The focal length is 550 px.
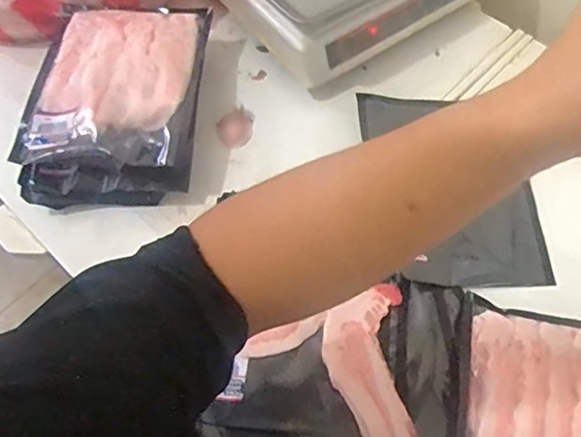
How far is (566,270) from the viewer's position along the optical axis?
58.0cm

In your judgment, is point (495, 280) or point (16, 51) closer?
point (495, 280)

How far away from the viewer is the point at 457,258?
581 mm

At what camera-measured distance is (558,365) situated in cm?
49.9

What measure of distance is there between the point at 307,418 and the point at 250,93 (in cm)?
41.3

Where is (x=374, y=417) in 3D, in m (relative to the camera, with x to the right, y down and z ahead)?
(0.077, 0.181, 0.507)

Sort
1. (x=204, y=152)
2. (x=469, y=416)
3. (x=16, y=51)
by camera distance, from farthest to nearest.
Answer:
(x=16, y=51) > (x=204, y=152) > (x=469, y=416)

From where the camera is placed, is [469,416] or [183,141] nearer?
[469,416]

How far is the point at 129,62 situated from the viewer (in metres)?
0.661

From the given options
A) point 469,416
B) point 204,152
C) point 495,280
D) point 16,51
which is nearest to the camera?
point 469,416

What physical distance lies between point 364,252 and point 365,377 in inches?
10.09

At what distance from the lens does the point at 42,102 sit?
0.649 metres

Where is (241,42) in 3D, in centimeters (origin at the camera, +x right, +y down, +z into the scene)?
(-7.0, -25.3, 79.3)

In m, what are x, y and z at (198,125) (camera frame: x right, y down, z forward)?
(-0.112, -0.114, 0.678)

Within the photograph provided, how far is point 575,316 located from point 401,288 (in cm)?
17.0

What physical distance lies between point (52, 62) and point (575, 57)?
0.625m

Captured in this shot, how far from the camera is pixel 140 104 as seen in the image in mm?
634

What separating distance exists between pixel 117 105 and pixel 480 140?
0.481m

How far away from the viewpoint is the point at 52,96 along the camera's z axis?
647mm

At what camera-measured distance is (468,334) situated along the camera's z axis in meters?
0.546

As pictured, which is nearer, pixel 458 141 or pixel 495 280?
pixel 458 141

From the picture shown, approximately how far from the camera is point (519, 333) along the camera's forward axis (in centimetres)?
51.9

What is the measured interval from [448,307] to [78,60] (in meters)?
0.513
